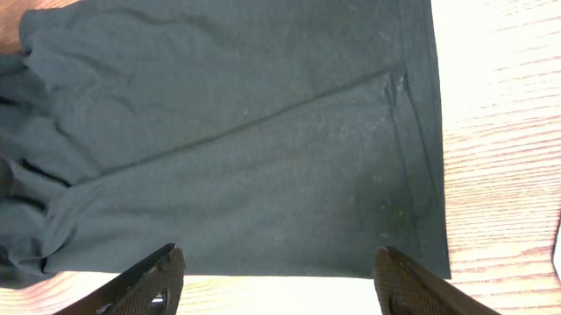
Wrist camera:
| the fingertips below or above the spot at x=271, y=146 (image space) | below |
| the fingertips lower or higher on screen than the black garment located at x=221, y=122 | lower |
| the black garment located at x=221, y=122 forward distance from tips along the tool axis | 0.204 metres |
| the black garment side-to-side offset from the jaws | 0.059 metres left |
